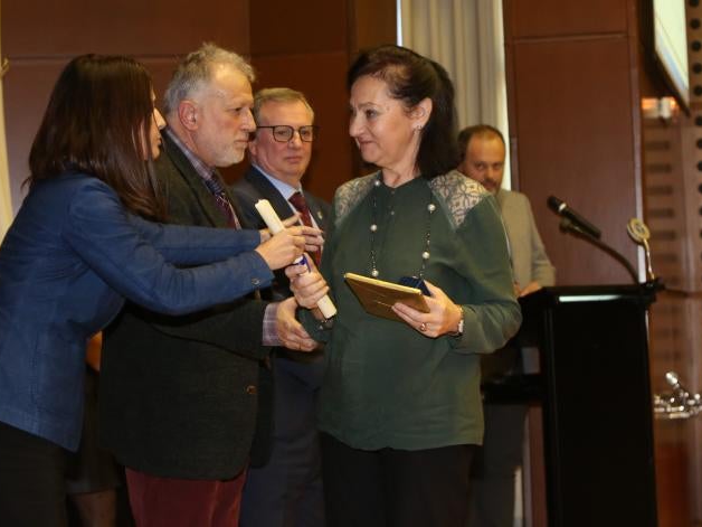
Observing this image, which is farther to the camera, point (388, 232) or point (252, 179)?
point (252, 179)

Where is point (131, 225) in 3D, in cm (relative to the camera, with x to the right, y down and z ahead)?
(-46, -8, 255)

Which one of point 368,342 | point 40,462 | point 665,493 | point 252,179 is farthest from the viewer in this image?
point 665,493

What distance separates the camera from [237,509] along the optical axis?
10.4ft

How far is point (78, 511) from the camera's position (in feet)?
14.6

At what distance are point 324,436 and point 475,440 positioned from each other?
36 cm

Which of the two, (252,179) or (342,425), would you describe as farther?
(252,179)

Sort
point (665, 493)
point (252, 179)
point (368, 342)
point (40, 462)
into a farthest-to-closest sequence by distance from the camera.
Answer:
point (665, 493) > point (252, 179) > point (368, 342) > point (40, 462)

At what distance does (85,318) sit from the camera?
2.52 m

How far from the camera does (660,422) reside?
5085mm

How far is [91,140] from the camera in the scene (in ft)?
8.34

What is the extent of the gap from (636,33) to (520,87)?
2.03 feet

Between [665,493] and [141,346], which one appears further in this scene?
[665,493]

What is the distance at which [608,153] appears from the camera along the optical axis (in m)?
5.90

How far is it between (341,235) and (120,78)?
75 centimetres

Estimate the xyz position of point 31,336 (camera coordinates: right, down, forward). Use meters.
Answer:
(-0.64, 0.14, 2.44)

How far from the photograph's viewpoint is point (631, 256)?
5871mm

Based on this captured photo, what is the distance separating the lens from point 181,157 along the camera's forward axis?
321 centimetres

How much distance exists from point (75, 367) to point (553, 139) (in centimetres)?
385

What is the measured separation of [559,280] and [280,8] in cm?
187

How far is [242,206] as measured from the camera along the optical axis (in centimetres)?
382

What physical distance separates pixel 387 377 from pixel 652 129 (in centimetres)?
370

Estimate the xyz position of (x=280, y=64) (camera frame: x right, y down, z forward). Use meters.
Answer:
(-0.33, -0.93, 5.74)
